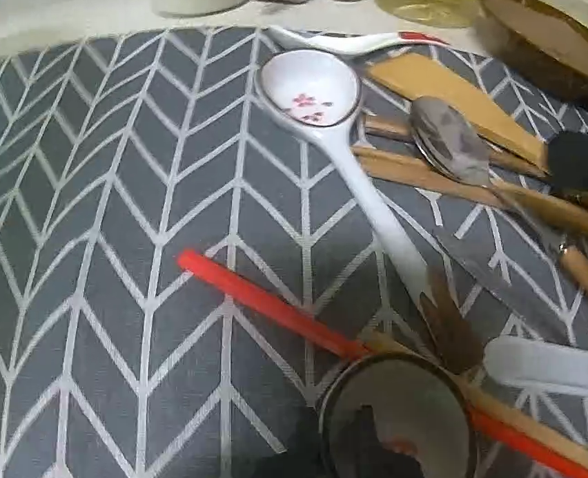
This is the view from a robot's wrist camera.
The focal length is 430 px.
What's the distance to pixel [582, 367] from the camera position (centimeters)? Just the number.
13.7

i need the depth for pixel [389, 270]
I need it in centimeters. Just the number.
15.6

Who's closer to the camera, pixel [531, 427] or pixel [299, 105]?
pixel [531, 427]

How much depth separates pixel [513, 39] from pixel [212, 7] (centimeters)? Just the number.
3.6

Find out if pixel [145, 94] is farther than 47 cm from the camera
no

